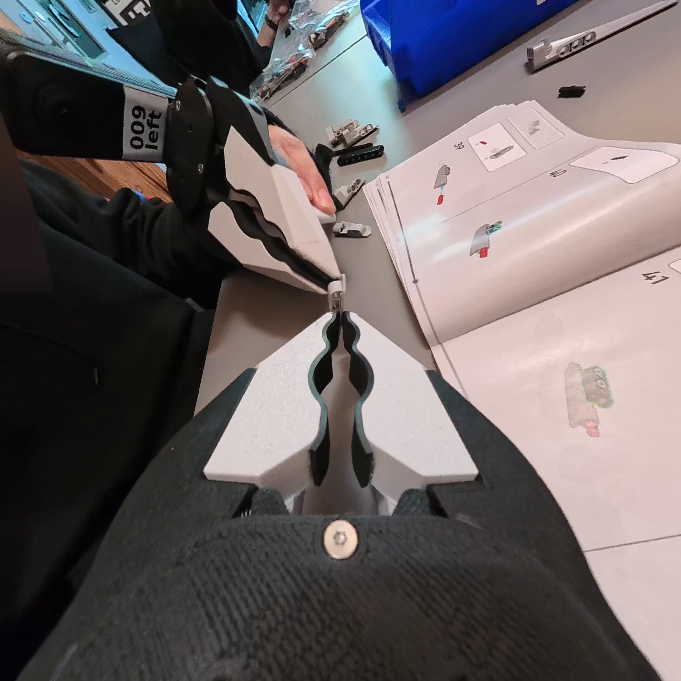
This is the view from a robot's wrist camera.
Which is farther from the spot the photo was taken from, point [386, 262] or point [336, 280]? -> point [386, 262]
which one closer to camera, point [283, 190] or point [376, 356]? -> point [376, 356]
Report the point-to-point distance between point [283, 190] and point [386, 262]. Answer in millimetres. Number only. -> 94
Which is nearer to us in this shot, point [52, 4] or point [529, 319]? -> point [529, 319]
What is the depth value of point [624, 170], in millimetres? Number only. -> 132
